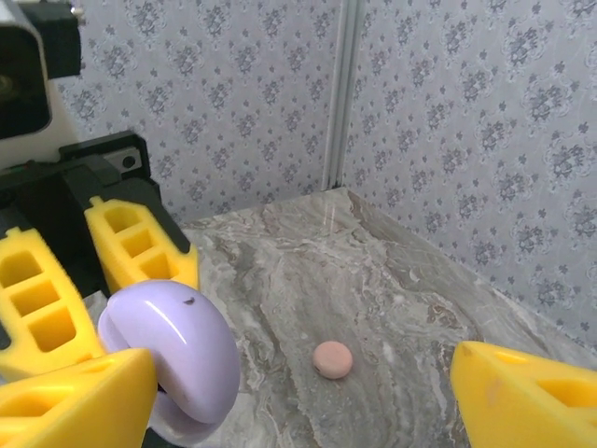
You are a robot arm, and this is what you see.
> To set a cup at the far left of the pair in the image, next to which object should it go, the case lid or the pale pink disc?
the case lid
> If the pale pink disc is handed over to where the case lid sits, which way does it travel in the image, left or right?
left
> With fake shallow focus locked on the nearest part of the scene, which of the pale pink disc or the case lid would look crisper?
the case lid
